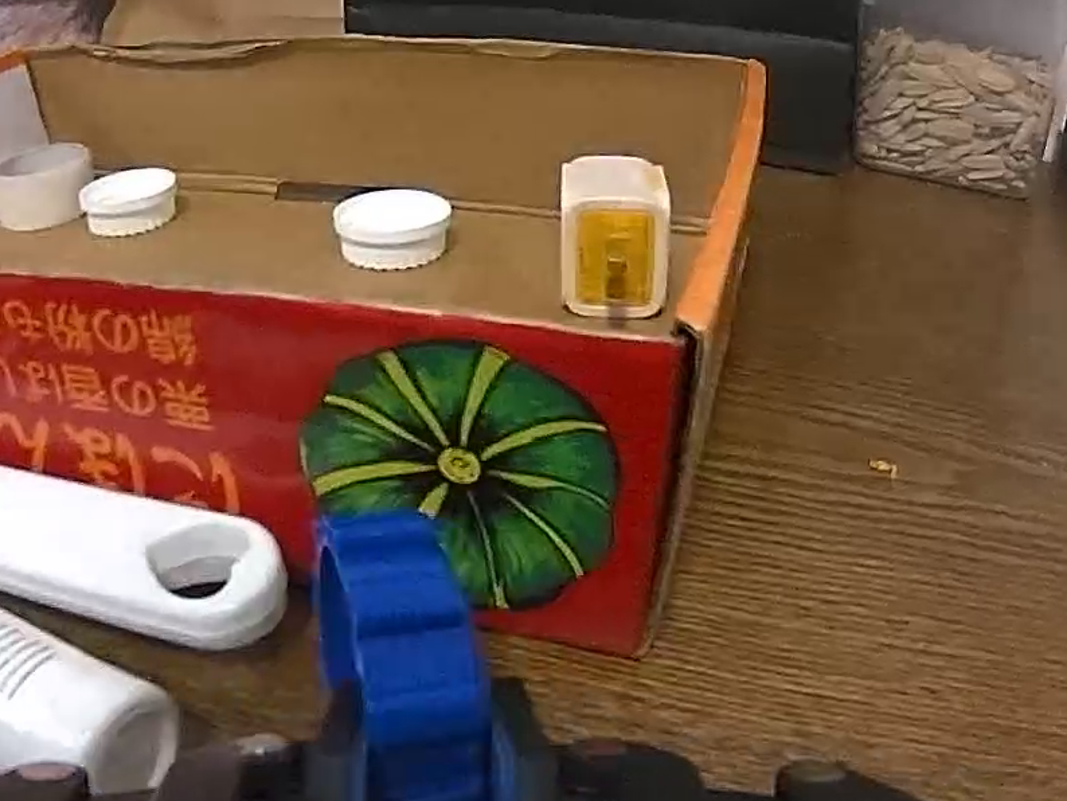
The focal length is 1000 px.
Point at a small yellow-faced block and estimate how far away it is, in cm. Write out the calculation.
Location: (613, 237)
Opposite edges: (561, 237), (669, 237)
Size in pixels = 669 - 561 = 108 px
Real size ≈ 3.3 cm
Depth = focal length × real size / size in pixels = 1000 × 3.3 / 108 = 30.6 cm
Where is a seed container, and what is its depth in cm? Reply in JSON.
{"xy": [958, 73], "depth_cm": 39.0}
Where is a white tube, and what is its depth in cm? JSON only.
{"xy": [12, 680], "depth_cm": 15.5}
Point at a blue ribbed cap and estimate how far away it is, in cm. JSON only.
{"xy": [394, 640], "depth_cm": 12.2}
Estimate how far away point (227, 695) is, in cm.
18.7
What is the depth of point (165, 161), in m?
0.427
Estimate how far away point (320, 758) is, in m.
0.105
